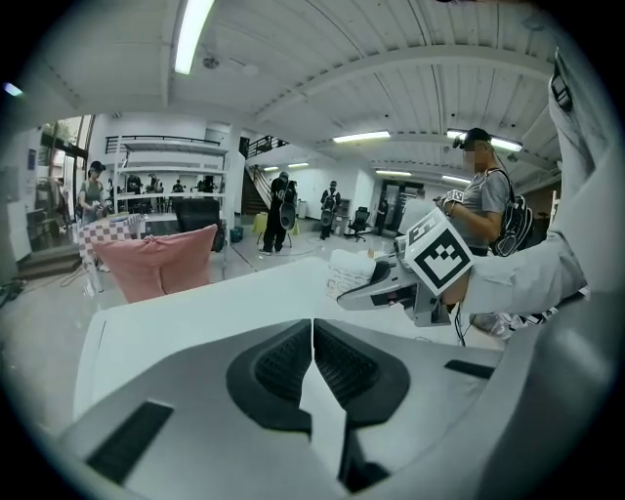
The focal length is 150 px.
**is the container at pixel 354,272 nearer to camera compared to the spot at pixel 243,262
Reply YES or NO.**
YES

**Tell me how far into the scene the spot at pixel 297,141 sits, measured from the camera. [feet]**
12.3 ft

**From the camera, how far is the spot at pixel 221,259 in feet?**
7.6 ft

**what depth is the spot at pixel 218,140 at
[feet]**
21.7 ft

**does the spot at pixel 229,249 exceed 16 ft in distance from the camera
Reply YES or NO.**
NO

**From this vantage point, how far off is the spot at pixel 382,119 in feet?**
7.6 ft

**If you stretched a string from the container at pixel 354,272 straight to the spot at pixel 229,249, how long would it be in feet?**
9.9 ft

